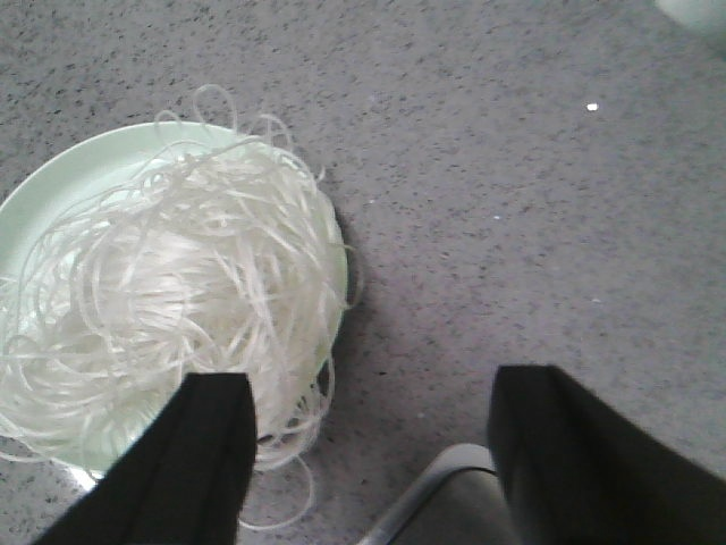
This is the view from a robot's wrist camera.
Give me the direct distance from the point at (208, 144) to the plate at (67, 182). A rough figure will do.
It's about 7 cm.

